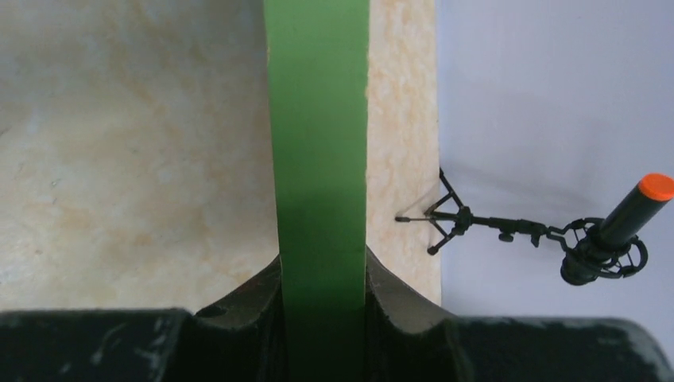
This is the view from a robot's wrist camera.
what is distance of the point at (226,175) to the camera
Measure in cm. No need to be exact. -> approximately 31 centimetres
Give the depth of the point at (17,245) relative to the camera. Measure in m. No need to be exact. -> approximately 0.22 metres
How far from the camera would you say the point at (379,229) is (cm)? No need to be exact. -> approximately 53 centimetres
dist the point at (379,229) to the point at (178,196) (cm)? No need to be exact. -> approximately 33 centimetres
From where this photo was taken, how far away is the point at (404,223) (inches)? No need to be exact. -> approximately 23 inches
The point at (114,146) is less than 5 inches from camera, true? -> no
